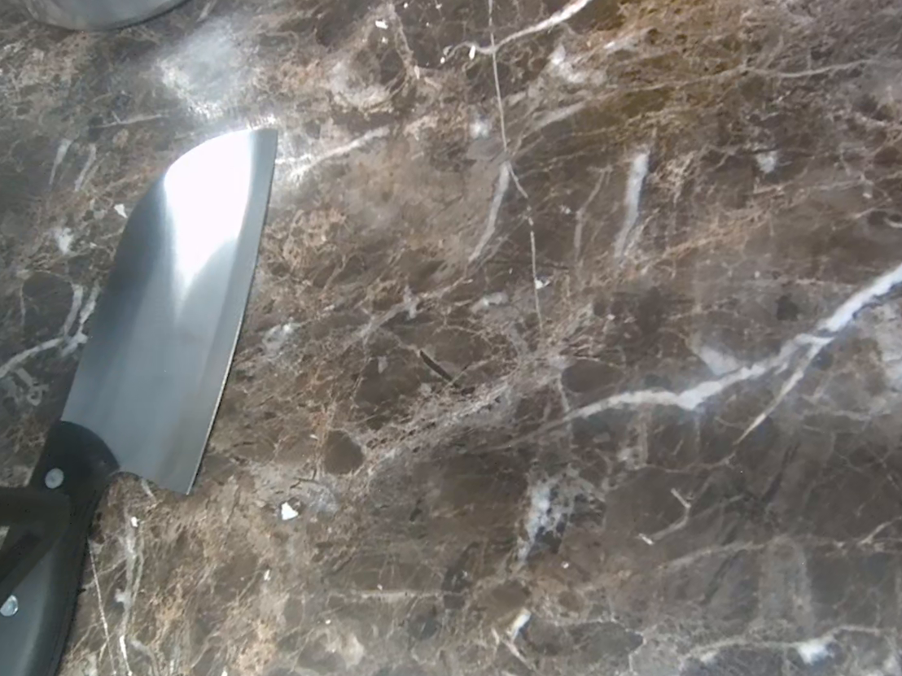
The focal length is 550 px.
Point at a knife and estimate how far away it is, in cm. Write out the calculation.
Position in the image: (152, 369)
Edges: (46, 438), (188, 492)
Apparent size = √((188 - 46)² + (492 - 438)²) = 152 px
True size ≈ 6.5 cm
Distance from the camera = focal length · true size / apparent size = 550 · 6.5 / 152 = 23.5 cm
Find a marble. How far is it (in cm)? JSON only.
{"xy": [717, 369], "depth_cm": 19.9}
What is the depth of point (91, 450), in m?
0.227
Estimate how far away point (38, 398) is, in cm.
24.7
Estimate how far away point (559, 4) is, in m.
0.239
